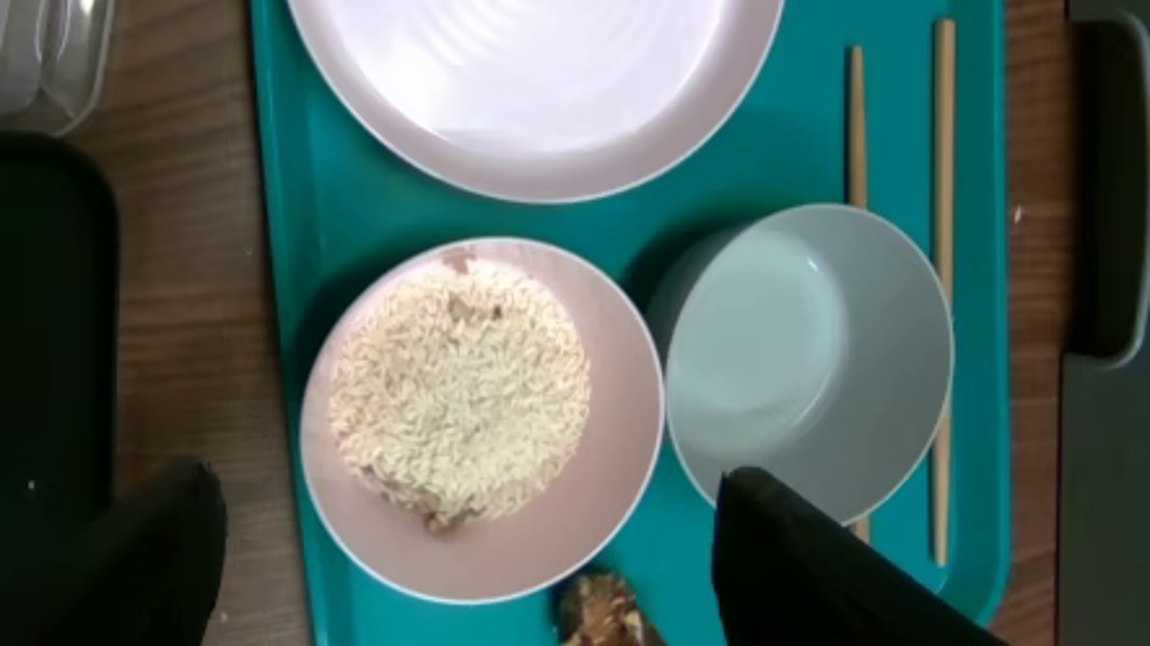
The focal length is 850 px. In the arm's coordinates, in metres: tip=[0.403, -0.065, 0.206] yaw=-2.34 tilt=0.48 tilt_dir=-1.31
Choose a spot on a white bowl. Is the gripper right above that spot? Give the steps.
White bowl: at (478, 564)
Spot straight below the gripper: (313, 268)
Gap right in the image ≈ 0.054 m
Gap up in the image ≈ -0.100 m
Image right, in the arm's axes = (cos(yaw), sin(yaw)) = (cos(-2.34), sin(-2.34)) = (-0.696, -0.718)
Image up, in the arm's axes = (-sin(yaw), cos(yaw)) = (0.718, -0.696)
Move = gap right × image right + gap up × image up = 0.054 × (-0.696, -0.718) + (-0.100) × (0.718, -0.696) = (-0.109, 0.031) m
New position = tip + move = (0.403, -0.065) + (-0.109, 0.031) = (0.294, -0.034) m
Length of the move = √((-0.109)² + 0.031²) = 0.113 m
Lined up (within 0.02 m)? 0.113 ≥ 0.02, so no
